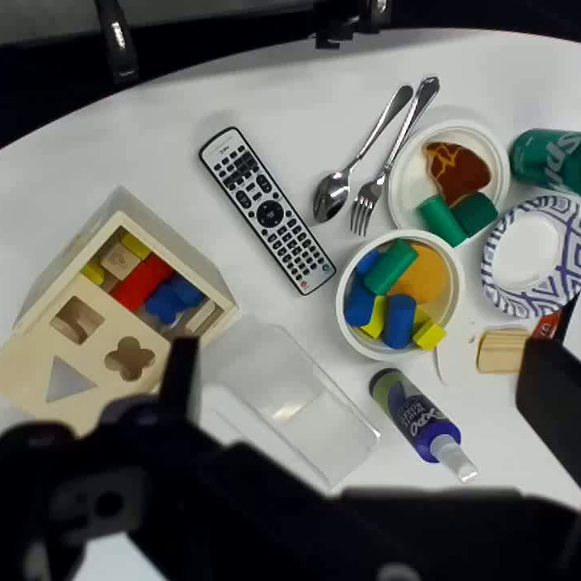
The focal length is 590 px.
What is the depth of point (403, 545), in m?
0.077
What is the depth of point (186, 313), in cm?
62.8
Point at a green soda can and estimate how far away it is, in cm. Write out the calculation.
Location: (574, 162)
Opposite edges: (567, 191), (572, 132)
Span in the image = √((572 − 567)² + (191 − 132)²) = 59 px
Physical span ≈ 6.2 cm
Depth = focal length × physical span / span in the image = 590 × 6.2 / 59 = 62.0 cm
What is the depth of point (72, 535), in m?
0.111
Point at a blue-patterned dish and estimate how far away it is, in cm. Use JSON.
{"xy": [534, 297], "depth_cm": 74.3}
